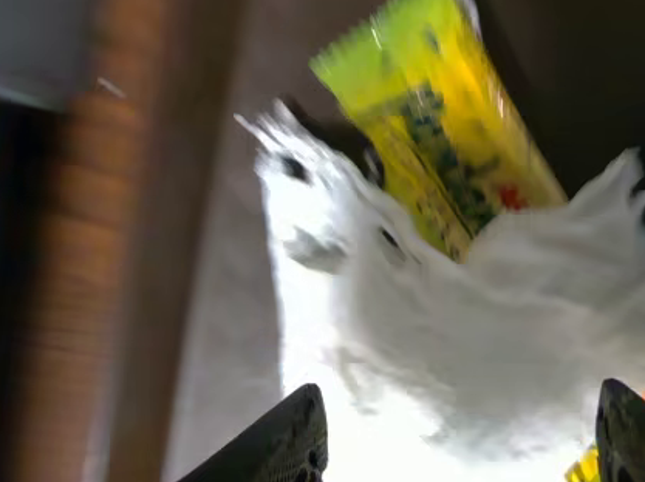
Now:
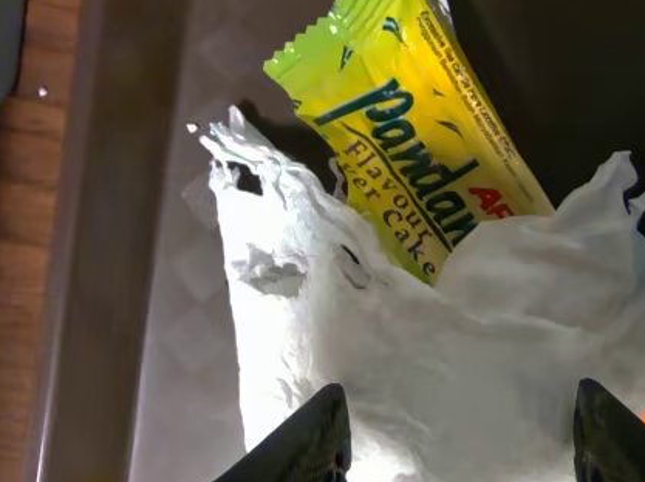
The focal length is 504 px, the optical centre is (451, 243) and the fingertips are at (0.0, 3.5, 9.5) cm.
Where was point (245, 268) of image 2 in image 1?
[292, 246]
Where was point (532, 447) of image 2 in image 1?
[544, 411]
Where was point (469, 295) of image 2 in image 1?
[491, 276]
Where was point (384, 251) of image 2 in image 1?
[418, 234]
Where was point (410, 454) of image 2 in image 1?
[434, 414]
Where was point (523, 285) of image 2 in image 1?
[538, 268]
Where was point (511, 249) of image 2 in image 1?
[527, 238]
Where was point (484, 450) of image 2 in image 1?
[502, 412]
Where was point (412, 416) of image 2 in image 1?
[438, 379]
